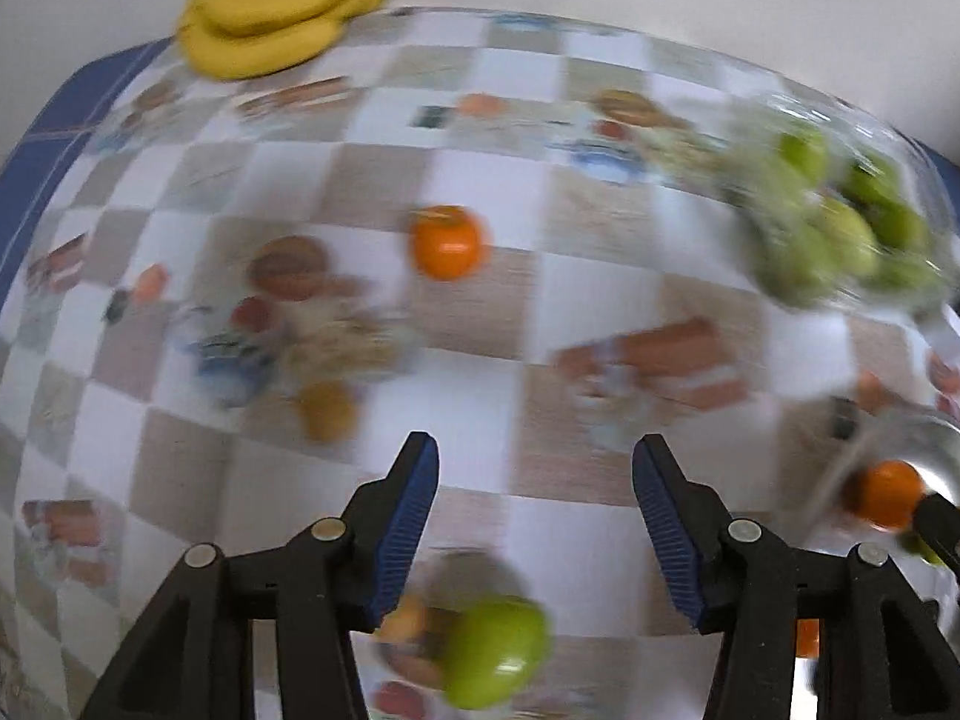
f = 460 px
Which statement about distance from the camera is true: the orange at x=447, y=233 is nearer or the green apple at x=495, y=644 is nearer? the green apple is nearer
If the camera fired its flash, would the orange at x=447, y=233 catch less of that light than the green apple? yes
